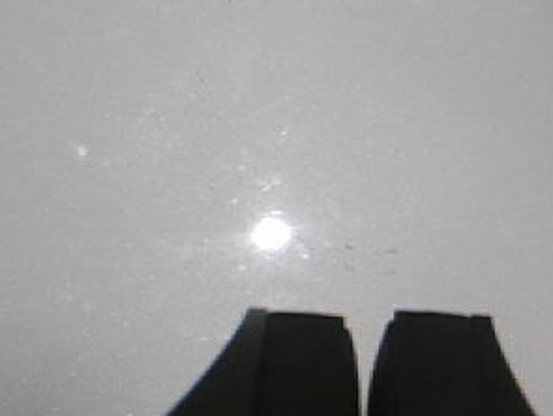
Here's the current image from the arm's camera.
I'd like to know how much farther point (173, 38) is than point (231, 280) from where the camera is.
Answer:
6.0 centimeters
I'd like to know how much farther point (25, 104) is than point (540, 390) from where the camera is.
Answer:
5.9 centimeters
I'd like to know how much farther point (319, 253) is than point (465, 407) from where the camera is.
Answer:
22.4 centimeters
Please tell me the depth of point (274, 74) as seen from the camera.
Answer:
36.3 centimeters
